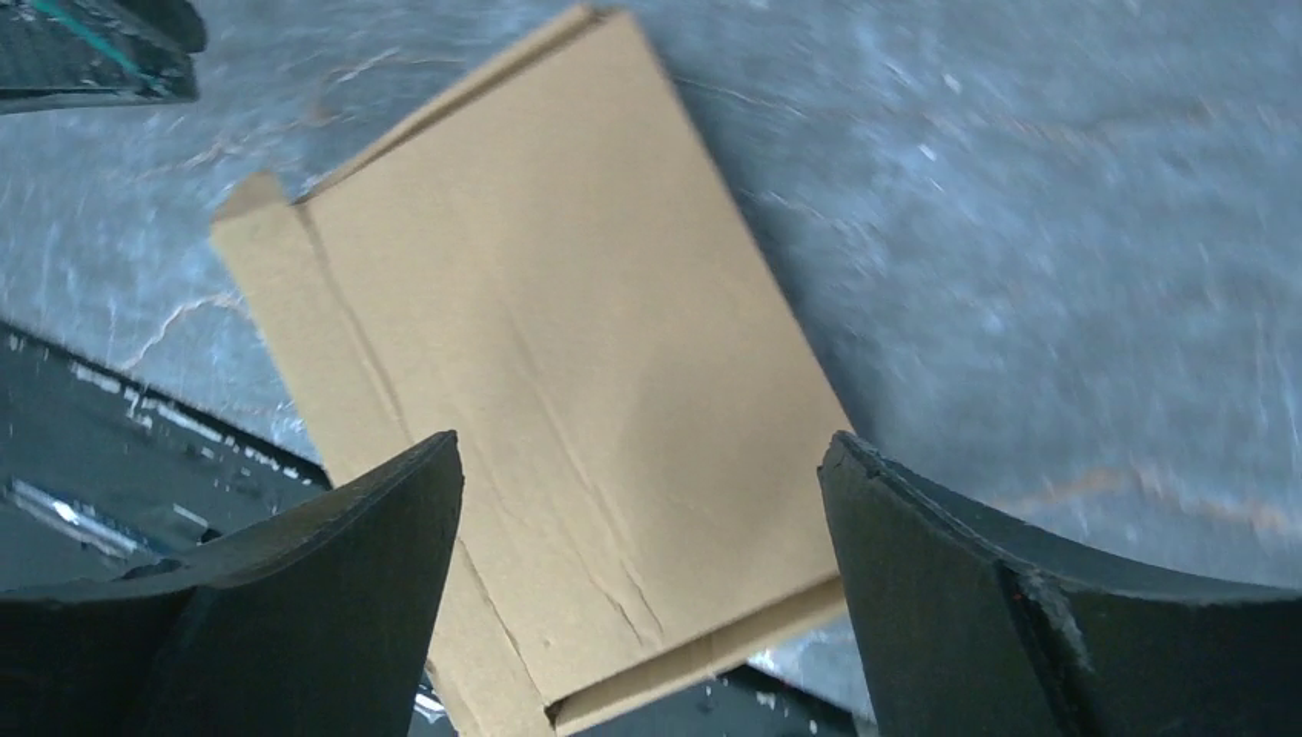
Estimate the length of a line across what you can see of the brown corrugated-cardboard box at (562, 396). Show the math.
Physical size ≈ 21.1 cm
Edges: (420, 110), (702, 675)
Size in the image = √((702 − 420)² + (675 − 110)²) = 631 px
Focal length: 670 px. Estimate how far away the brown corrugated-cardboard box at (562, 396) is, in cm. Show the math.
Distance from the camera = focal length × physical size / size in the image = 670 × 21.1 / 631 = 22.4 cm
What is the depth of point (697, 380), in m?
0.212
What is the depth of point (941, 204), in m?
0.225
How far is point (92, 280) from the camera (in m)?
0.294
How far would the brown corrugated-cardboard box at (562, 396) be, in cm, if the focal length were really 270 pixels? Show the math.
Distance from the camera = focal length × physical size / size in the image = 270 × 21.1 / 631 = 9.0 cm
